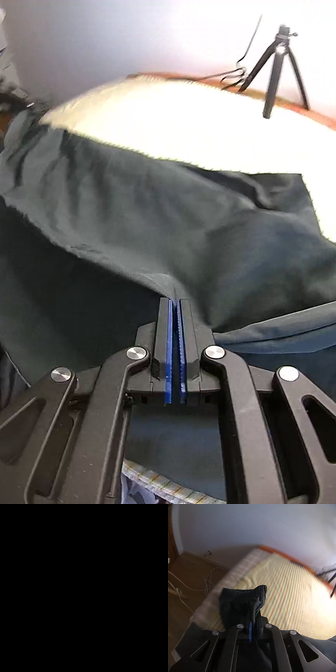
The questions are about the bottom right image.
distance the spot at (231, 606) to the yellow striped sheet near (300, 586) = 23.5 centimetres
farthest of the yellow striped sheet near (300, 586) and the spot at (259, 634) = the yellow striped sheet near (300, 586)
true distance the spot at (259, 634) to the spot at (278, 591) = 16.2 centimetres
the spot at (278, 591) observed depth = 20.9 centimetres
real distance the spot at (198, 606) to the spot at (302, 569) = 70.2 centimetres
